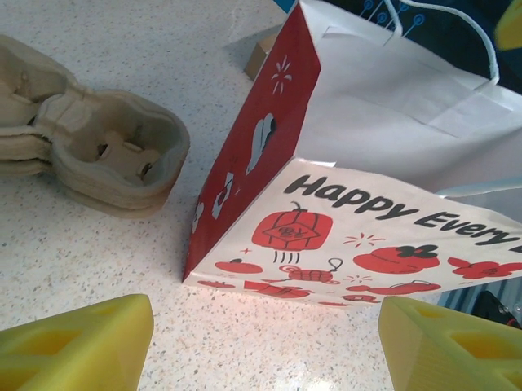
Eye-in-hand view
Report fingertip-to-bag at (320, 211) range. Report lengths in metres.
about 0.073 m

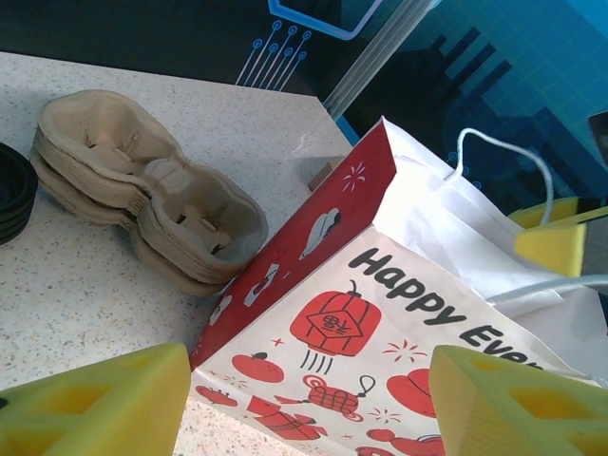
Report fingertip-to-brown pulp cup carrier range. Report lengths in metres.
about 0.256 m

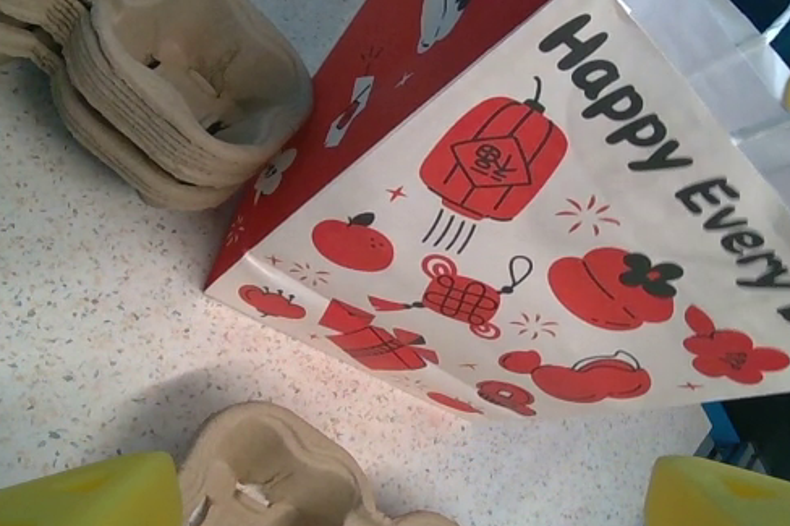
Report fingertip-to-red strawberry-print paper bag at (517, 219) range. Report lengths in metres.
about 0.167 m

